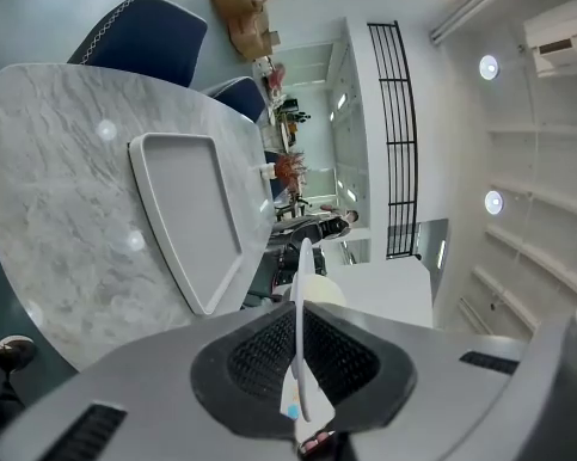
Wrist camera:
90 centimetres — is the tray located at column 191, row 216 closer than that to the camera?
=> Yes.
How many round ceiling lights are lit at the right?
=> Two.
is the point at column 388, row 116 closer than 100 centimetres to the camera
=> No.
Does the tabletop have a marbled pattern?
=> Yes, grey and white marbling.
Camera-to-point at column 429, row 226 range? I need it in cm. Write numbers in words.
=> Four hundred forty-four centimetres.
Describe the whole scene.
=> The view is turned sideways and shows a bright indoor room with white walls and a high ceiling. A pale rectangular object with a raised rim lies on a marbled table with dark blue chairs beside it, and a person is visible farther back. Parts of a grey and black gripper fill the lower part of the photo.
